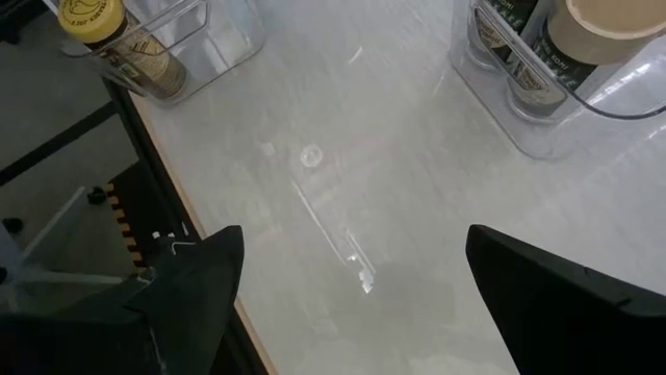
Along the viewing direction, how far away is the spot at [660, 256]? In inches, please. Tell me briefly.
=> About 10.0 inches from the camera.
Distance of the spot at [451, 22] from the lens? In inches, please. Answer in a sentence.
=> It's about 13.3 inches away.
Estimate the camera's range to the spot at [312, 213]. In inches, please. Answer in a sentence.
=> The camera is 12.3 inches from the spot at [312, 213].
The spot at [436, 103] is how far from the camera? In inches, please. Answer in a sentence.
=> It's roughly 12.5 inches from the lens.
So how far away from us is the spot at [181, 245] in this picture? In inches, please. Answer in a sentence.
=> It's roughly 11.2 inches from the lens.
So how far away from us is the spot at [229, 122] in this picture? In inches, please. Answer in a sentence.
=> It's about 13.9 inches away.
Estimate how far from the lens the spot at [125, 295] is. In inches, please. Tell me briefly.
=> Depth: 2.5 inches.
What is the distance between the spot at [181, 245] and the spot at [660, 256], measured point to point? In inches, please. Tell me briefly.
=> Best guess: 14.9 inches.
